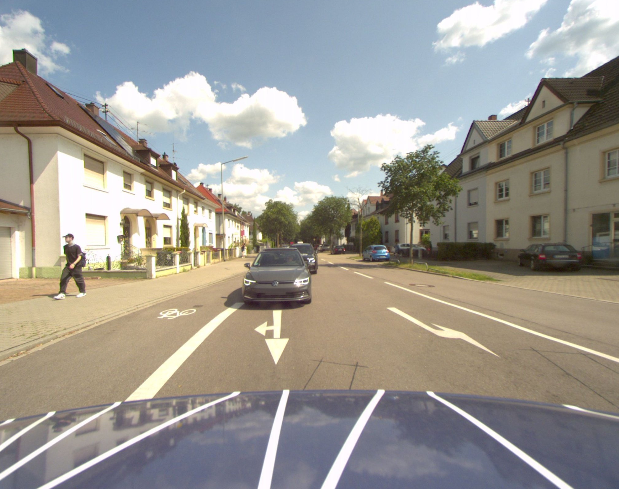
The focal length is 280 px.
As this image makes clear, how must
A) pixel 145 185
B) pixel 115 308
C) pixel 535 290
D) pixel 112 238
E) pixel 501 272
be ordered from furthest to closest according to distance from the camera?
1. pixel 145 185
2. pixel 501 272
3. pixel 112 238
4. pixel 535 290
5. pixel 115 308

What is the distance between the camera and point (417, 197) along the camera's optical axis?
57.6ft

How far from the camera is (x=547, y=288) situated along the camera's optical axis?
11.4m

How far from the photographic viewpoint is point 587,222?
16880mm

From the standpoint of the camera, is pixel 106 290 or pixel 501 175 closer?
pixel 106 290

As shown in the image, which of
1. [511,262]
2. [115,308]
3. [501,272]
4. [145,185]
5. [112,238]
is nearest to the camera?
[115,308]

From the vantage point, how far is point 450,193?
18.2 m

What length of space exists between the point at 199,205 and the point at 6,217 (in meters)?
19.5

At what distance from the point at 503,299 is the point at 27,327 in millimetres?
12157

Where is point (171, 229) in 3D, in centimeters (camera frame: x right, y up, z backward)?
(-1142, 120, -2216)

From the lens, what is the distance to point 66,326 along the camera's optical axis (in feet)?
17.4

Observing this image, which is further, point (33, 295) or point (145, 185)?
point (145, 185)

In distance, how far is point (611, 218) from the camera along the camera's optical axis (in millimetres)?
15720

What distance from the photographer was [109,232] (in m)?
14.0

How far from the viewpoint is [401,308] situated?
727cm

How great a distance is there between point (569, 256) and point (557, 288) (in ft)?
15.2

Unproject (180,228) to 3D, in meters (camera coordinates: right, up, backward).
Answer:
(-11.04, 1.35, -23.00)

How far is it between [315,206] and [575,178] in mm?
39743

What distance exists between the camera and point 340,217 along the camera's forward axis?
5199 centimetres

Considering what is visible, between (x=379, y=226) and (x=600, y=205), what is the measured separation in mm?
26592

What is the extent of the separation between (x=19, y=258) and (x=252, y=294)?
11485mm

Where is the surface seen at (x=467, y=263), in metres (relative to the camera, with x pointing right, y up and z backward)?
(11.70, -1.46, -22.16)

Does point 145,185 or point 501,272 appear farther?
point 145,185
